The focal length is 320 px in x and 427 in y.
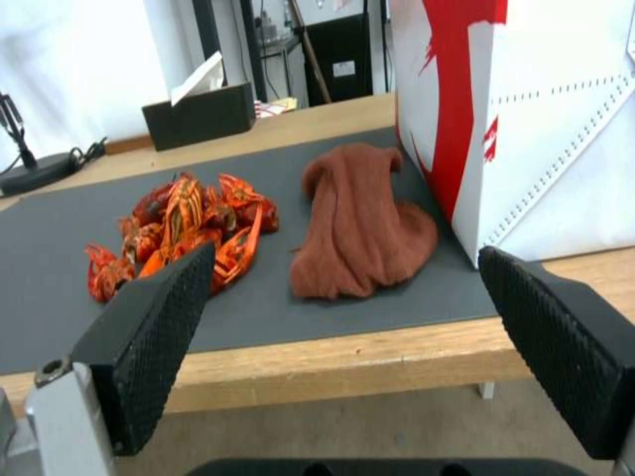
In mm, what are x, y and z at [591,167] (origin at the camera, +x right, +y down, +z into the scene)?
(194, -38, 228)

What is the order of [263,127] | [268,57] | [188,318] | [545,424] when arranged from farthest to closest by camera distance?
[268,57], [545,424], [263,127], [188,318]

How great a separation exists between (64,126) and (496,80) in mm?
1040

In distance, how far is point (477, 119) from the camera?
222mm

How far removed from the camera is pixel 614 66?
0.20 metres

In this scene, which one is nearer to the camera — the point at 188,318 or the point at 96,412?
the point at 96,412

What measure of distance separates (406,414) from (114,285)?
0.99m

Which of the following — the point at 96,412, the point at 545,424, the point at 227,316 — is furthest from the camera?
the point at 545,424

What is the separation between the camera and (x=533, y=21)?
0.19 metres

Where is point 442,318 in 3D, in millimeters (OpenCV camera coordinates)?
(88, 42, 227)

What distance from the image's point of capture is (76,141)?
86.9 cm

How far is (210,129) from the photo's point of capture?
741 mm

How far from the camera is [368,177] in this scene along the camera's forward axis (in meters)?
0.28

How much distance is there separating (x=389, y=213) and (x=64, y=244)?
44.8 cm

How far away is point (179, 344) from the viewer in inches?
3.64

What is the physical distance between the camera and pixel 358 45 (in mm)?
2604

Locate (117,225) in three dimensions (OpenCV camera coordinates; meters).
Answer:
(-0.286, -0.014, 0.456)

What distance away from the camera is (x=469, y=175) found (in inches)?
9.56

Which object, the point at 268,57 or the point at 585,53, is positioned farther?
the point at 268,57

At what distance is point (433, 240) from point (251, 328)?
0.533ft

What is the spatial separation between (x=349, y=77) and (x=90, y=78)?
2183mm

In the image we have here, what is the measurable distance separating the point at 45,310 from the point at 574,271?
1.566 feet

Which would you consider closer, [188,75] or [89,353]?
[89,353]
